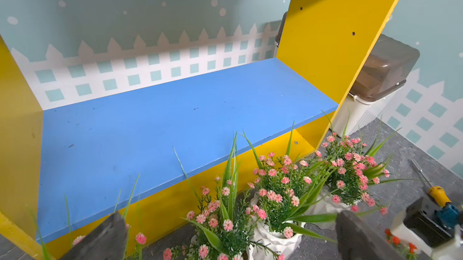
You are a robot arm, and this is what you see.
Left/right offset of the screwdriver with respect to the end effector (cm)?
22.6 right
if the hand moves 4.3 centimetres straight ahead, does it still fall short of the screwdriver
yes
